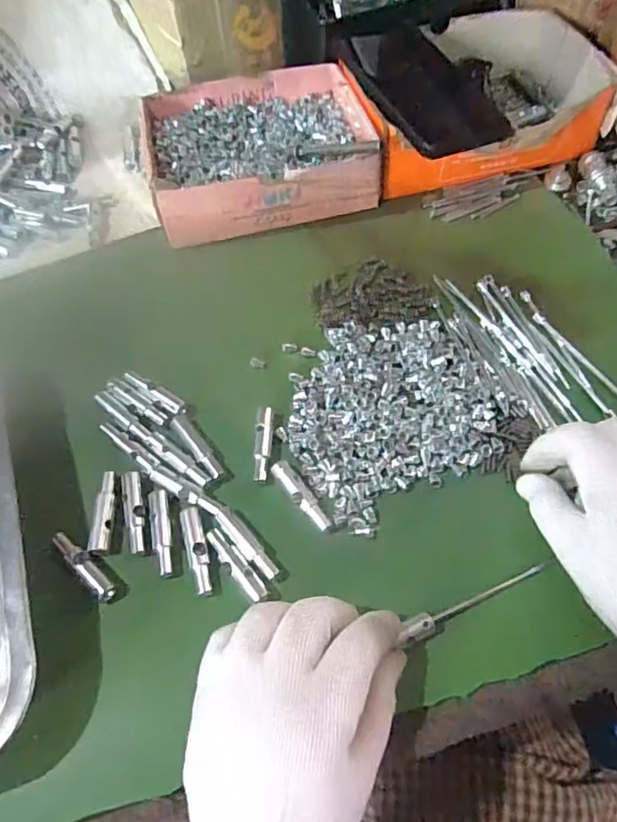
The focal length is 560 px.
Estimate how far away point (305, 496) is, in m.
0.331
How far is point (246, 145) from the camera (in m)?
0.432
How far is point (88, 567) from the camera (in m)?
0.312
